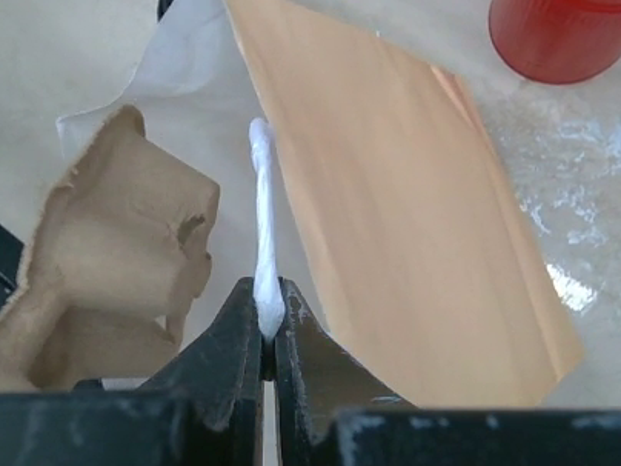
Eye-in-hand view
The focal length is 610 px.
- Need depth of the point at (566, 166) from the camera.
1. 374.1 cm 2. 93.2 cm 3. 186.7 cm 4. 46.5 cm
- 4
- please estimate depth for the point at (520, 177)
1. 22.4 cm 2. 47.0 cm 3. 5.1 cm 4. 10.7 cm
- 2
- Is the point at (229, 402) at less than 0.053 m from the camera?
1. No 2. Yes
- 1
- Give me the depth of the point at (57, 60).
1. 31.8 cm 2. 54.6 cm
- 2
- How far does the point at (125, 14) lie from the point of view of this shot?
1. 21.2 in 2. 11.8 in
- 1
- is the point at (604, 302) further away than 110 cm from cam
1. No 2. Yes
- 1
